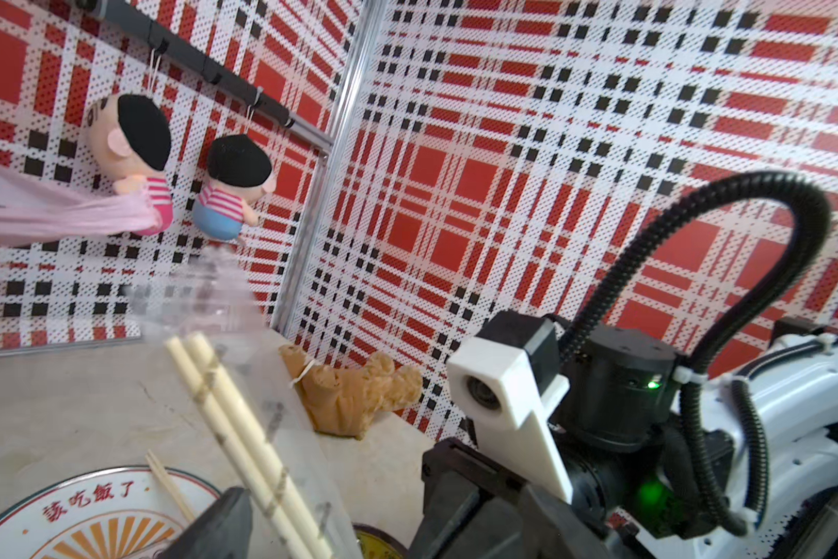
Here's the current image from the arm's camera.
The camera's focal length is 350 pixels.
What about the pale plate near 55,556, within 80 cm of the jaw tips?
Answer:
yes
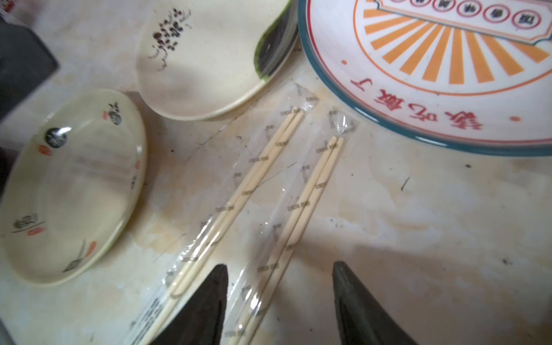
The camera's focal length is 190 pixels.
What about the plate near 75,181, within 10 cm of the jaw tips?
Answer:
no
